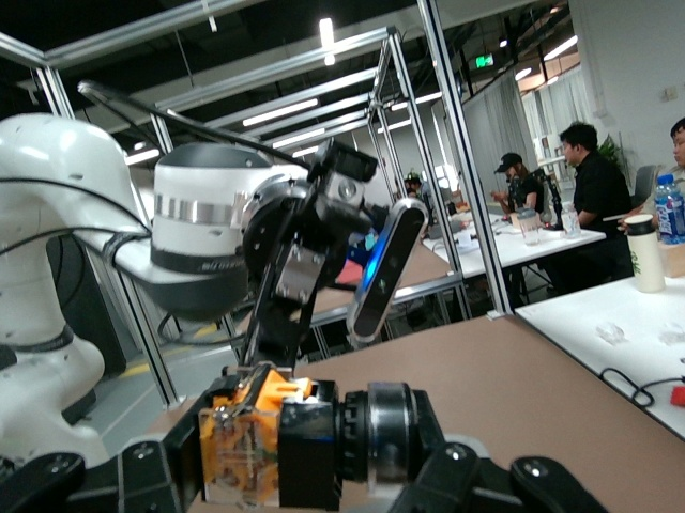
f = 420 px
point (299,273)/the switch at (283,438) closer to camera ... The switch at (283,438).
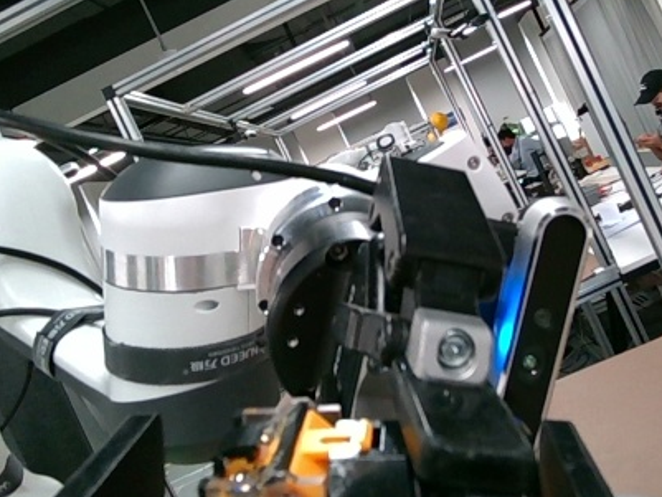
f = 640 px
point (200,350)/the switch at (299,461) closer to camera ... The switch at (299,461).
